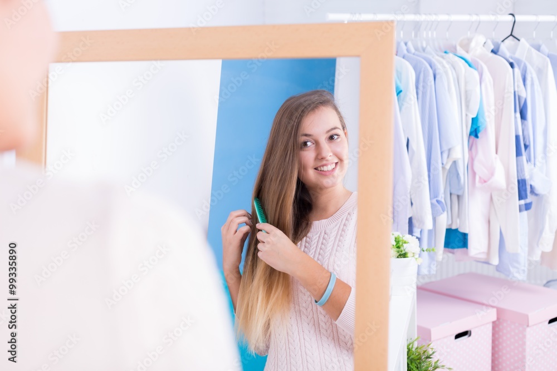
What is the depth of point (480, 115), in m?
1.572
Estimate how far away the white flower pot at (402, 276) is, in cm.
112.8
